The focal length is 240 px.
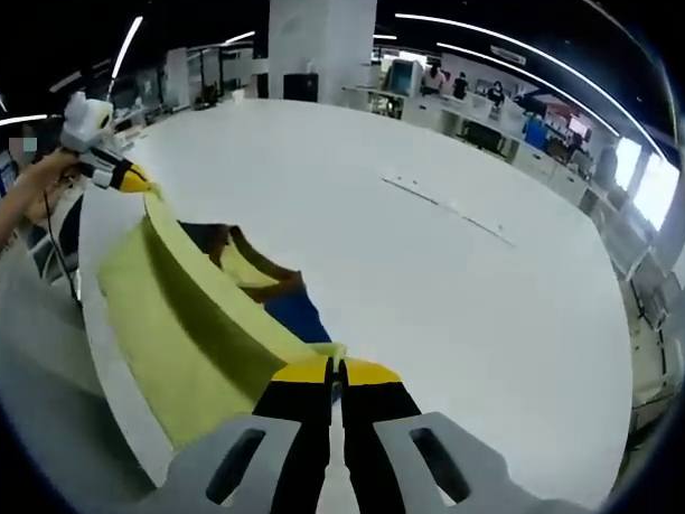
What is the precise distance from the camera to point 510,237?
1.194 ft

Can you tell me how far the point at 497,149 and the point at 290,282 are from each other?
3.253 m

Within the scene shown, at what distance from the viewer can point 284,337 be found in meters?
0.149

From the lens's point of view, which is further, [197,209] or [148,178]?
[197,209]

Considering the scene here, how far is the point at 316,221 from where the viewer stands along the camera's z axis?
345 mm

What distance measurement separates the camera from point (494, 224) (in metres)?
0.388

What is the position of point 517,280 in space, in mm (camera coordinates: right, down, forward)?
(269, 37, 289)

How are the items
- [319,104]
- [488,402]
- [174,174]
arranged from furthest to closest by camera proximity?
[319,104], [174,174], [488,402]

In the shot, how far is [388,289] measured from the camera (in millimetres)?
266

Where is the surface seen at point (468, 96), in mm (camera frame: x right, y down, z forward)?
(1158, -1450, 1564)

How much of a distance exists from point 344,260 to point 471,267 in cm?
18.2

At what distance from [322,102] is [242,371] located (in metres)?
2.954

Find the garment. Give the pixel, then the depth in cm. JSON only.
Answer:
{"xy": [179, 309], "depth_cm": 20.4}

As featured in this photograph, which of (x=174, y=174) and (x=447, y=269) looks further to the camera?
(x=174, y=174)

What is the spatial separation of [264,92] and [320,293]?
3.712m

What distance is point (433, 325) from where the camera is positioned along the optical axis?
0.771 feet

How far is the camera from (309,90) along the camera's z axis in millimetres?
2194

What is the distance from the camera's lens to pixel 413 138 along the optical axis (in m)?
0.715
